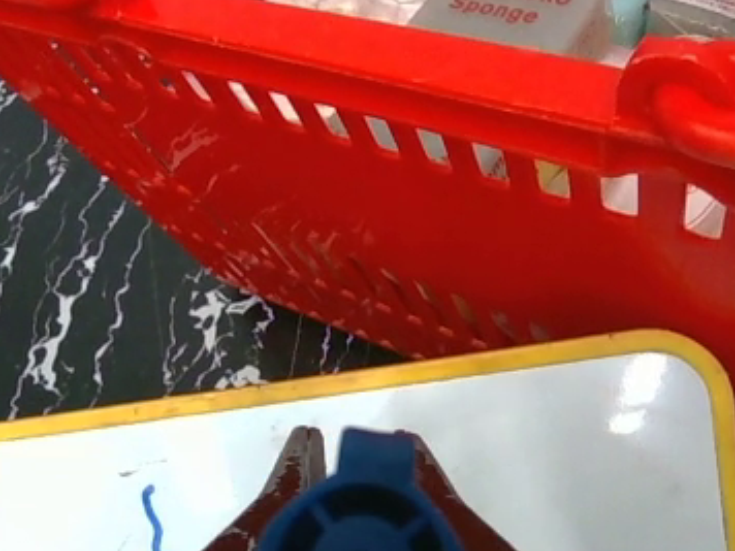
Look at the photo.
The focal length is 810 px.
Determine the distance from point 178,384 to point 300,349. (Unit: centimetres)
6.9 cm
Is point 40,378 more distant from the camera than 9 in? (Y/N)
Y
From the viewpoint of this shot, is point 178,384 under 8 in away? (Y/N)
N
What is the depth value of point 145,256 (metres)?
0.486 m
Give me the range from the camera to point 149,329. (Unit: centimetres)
45.4 cm
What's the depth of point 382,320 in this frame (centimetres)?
34.9 cm
